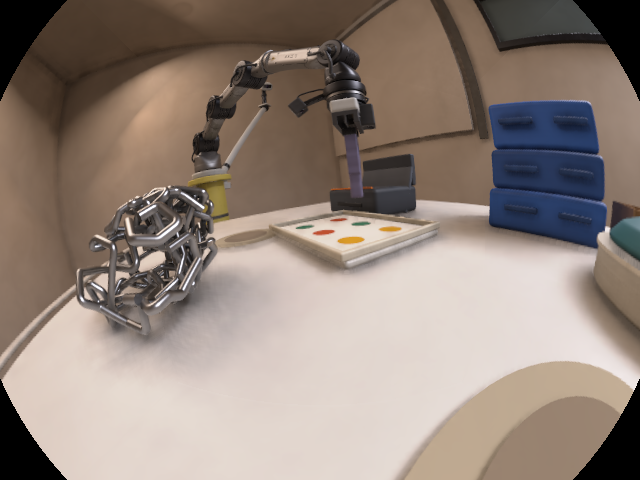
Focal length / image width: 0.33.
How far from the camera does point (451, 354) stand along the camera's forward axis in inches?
2.53

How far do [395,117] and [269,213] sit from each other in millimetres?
1152

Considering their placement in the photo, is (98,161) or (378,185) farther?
(98,161)

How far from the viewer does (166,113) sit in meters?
1.139

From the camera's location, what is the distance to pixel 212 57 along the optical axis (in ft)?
3.841

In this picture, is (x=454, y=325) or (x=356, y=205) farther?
(x=356, y=205)

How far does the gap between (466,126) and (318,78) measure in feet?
5.116

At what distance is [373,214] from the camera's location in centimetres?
31.3

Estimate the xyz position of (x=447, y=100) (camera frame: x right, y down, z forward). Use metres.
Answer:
(0.707, -0.774, 0.833)

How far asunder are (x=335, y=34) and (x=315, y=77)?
516 millimetres

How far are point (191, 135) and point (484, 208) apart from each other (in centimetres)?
182.3

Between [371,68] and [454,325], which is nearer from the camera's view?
[454,325]

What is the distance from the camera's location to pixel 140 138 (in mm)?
1081

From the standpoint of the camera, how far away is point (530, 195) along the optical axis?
0.528ft

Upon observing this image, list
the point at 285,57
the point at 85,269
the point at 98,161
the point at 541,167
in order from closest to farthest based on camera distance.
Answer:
the point at 85,269 < the point at 541,167 < the point at 285,57 < the point at 98,161

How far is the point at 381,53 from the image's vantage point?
1060 millimetres

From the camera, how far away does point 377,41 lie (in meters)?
1.032

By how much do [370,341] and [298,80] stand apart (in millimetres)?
2184

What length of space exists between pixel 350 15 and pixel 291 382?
7.107 feet

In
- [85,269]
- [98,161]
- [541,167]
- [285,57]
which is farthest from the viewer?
[98,161]

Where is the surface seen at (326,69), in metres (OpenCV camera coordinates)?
(0.010, -0.274, 0.260)

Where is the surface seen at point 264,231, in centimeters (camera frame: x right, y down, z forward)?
(-9.0, -1.4, 33.4)

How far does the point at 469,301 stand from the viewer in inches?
3.71
